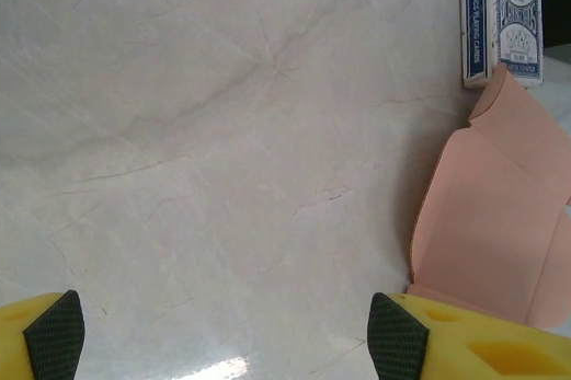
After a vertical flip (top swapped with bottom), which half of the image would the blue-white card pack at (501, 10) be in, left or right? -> right
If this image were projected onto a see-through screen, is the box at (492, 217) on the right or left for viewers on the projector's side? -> right
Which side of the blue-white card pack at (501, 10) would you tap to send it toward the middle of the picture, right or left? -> right
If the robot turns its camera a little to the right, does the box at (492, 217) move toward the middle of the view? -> yes
